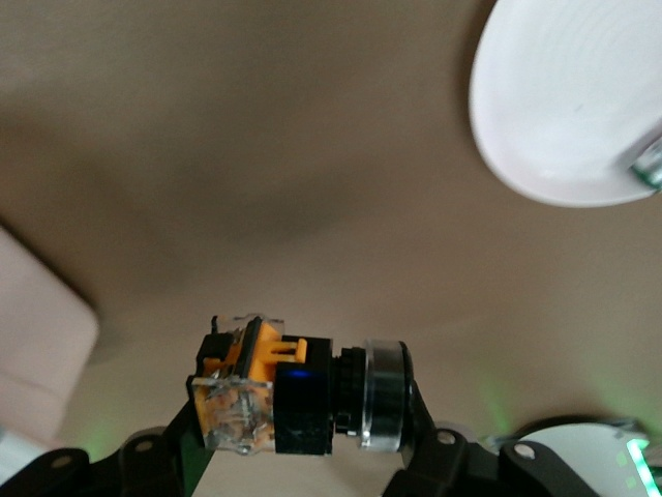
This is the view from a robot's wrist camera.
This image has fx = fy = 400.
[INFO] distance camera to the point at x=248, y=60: 0.232 m
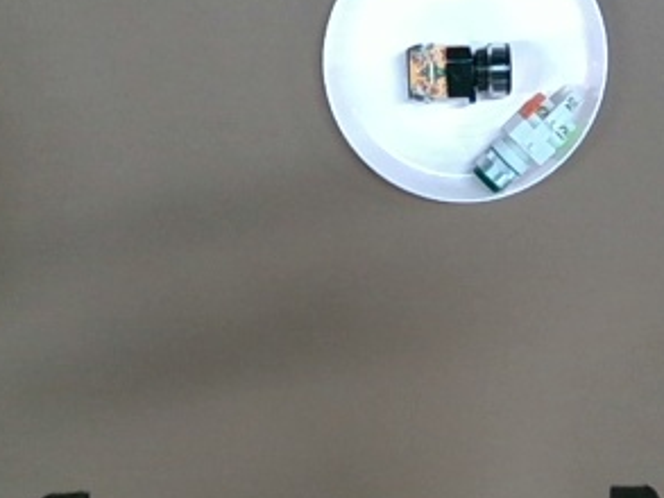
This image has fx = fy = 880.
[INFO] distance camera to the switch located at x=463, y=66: 0.549 m
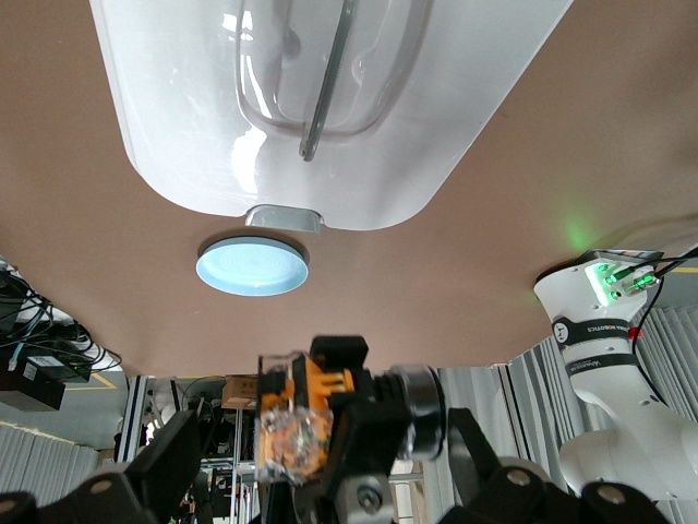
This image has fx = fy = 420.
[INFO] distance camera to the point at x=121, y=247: 0.650 m
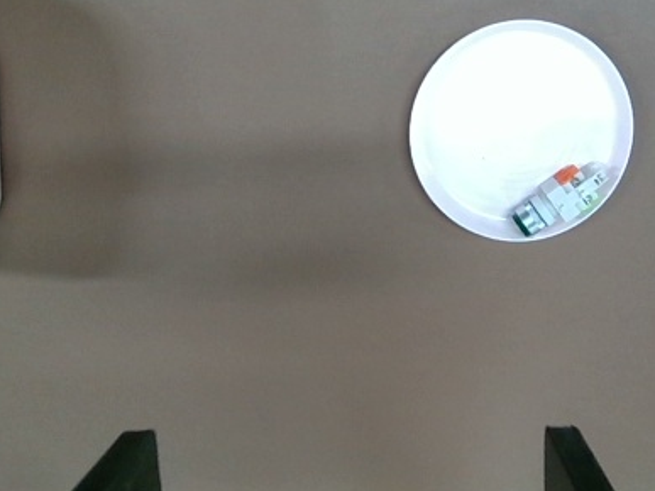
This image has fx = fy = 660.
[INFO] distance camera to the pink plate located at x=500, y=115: 0.539 m
